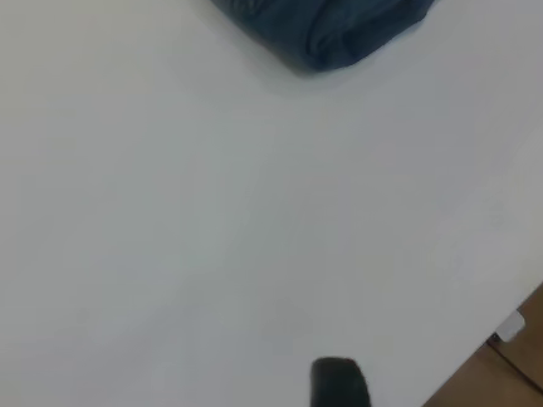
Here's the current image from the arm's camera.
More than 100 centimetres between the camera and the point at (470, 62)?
No.
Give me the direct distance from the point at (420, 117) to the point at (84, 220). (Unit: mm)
Somewhere around 263 millimetres.
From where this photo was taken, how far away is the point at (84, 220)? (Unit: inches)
That's 21.2 inches.
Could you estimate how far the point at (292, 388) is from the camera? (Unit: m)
Depth: 0.490 metres.
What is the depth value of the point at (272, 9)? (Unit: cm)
Its depth is about 58.9 centimetres.
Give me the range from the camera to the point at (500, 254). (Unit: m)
It's roughly 0.545 metres from the lens.
